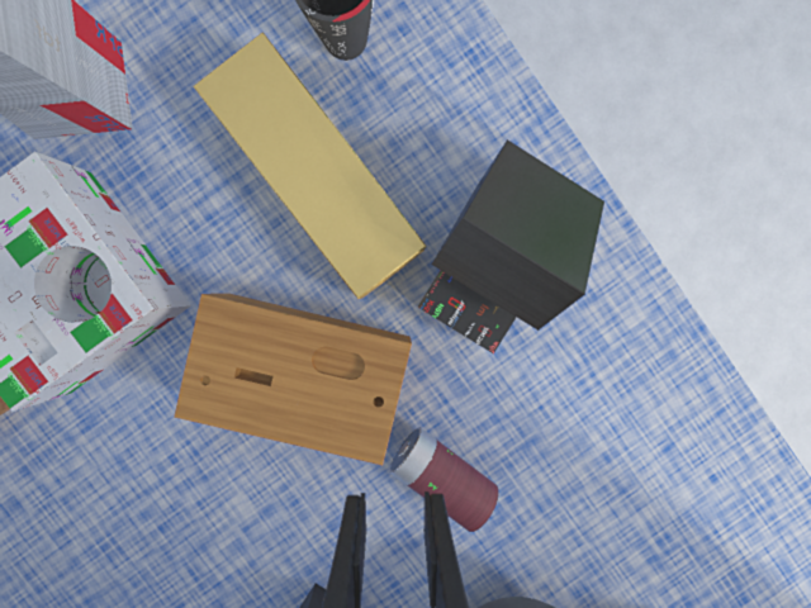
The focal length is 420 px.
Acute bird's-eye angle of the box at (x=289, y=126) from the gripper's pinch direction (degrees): 53
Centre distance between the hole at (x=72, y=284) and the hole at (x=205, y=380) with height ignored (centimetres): 9
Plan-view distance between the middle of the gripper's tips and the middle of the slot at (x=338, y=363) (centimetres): 4
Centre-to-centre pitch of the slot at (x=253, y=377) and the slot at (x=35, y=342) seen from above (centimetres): 12
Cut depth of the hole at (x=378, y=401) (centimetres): 1
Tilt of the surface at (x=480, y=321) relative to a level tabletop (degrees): 0
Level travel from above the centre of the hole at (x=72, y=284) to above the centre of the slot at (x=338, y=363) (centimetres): 15
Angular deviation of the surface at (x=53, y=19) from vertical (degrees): 0
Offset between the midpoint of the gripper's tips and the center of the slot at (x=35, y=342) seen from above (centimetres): 20
